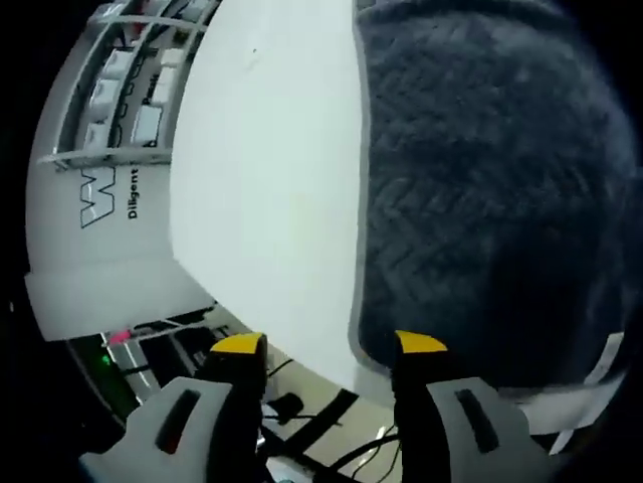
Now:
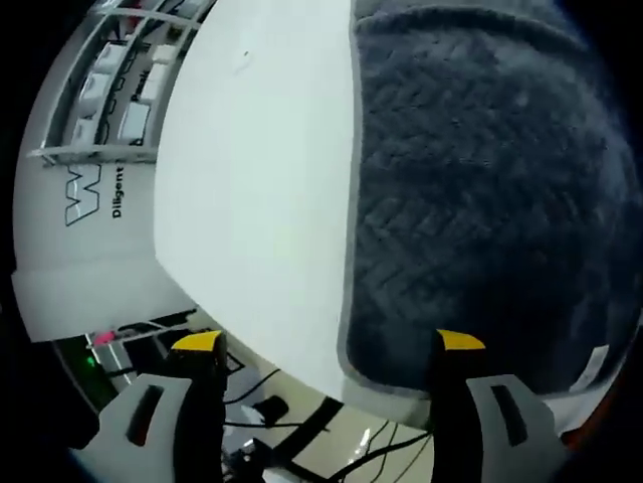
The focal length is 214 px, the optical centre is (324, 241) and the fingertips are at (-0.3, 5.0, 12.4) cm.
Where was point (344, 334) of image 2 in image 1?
[356, 319]
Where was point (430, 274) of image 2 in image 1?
[440, 252]
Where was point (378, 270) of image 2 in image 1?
[389, 250]
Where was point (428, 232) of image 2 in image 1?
[438, 210]
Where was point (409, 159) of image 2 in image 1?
[415, 141]
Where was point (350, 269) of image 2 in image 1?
[362, 251]
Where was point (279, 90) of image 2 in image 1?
[288, 83]
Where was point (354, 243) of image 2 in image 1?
[365, 225]
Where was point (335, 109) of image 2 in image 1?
[342, 97]
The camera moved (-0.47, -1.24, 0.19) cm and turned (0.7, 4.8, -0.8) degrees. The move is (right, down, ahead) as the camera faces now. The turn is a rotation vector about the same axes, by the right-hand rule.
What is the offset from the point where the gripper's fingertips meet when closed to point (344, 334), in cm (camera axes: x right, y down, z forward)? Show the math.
In image 1: (356, 319)
Lens distortion: too large to triangulate
Depth ~ 18.9 cm
Right of the camera ~ 1.9 cm
Down from the camera ~ 8.9 cm
Offset = (right, down, depth) - fingertips = (1.9, 8.9, 18.9) - (-0.3, 5.0, 12.4) = (2.2, 3.9, 6.5) cm
Is that point where the fingertips would close? no
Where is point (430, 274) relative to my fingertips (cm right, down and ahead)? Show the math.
In image 1: (440, 252)
Lens distortion: too large to triangulate
Depth ~ 13.6 cm
Right of the camera ~ 7.4 cm
Down from the camera ~ 2.3 cm
Offset = (right, down, depth) - fingertips = (7.4, 2.3, 13.6) - (-0.3, 5.0, 12.4) = (7.7, -2.7, 1.2) cm
Is that point where the fingertips would close? no
